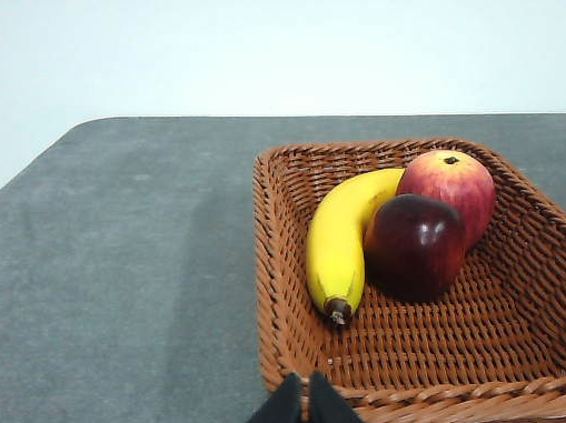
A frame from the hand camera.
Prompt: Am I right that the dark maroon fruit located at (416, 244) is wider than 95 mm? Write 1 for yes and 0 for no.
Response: 0

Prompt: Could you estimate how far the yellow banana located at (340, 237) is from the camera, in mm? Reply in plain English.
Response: The distance between the lens and the yellow banana located at (340, 237) is 317 mm.

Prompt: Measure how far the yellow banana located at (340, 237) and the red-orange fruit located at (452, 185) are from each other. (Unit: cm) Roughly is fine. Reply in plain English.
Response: Going straight from the yellow banana located at (340, 237) to the red-orange fruit located at (452, 185) covers 8 cm.

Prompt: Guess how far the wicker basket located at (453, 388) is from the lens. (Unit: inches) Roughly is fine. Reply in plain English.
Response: The wicker basket located at (453, 388) has a depth from the camera of 8 in.

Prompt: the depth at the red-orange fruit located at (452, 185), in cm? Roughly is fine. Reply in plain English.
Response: The estimated depth of the red-orange fruit located at (452, 185) from the camera is 33 cm.

